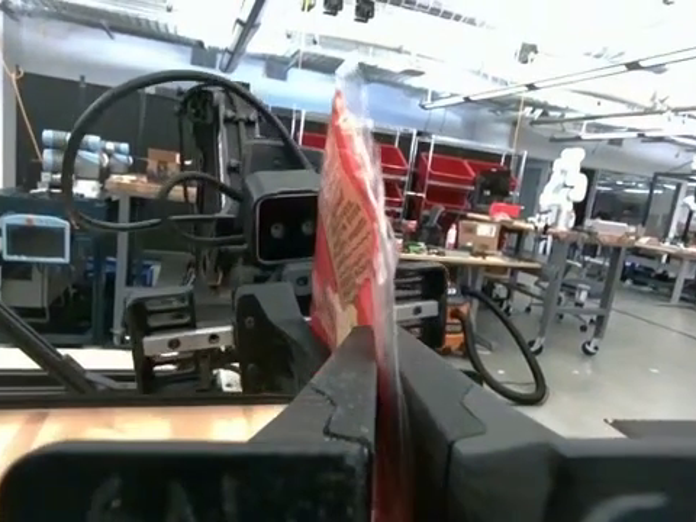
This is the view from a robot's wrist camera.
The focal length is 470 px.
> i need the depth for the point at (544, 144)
5.25 m
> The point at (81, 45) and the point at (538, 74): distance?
4.60 m
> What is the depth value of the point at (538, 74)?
4.98 m
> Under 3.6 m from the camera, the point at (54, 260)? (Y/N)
Y
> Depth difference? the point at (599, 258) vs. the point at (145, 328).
3.82 m
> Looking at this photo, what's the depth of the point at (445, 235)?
3.60 m
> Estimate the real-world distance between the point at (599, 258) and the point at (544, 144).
1.73 m
